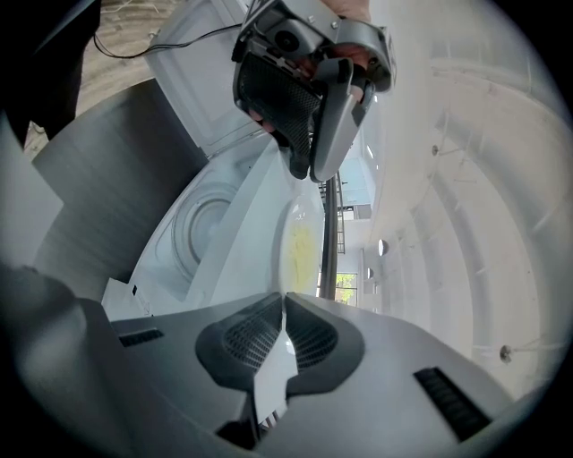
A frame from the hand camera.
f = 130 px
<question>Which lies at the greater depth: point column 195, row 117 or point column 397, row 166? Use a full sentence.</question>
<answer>Of point column 195, row 117 and point column 397, row 166, the more remote from the camera is point column 397, row 166.</answer>
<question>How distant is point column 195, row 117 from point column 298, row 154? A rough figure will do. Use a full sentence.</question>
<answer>The Euclidean distance from point column 298, row 154 to point column 195, row 117 measures 30 cm.</answer>
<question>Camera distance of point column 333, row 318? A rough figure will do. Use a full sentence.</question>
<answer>From the look of it, point column 333, row 318 is 6 cm from the camera.</answer>
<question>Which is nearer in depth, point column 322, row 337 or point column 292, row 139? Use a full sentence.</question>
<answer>Of point column 322, row 337 and point column 292, row 139, the lower depth value goes to point column 322, row 337.</answer>
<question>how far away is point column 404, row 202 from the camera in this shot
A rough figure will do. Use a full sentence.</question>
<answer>The distance from the camera to point column 404, row 202 is 335 cm.</answer>
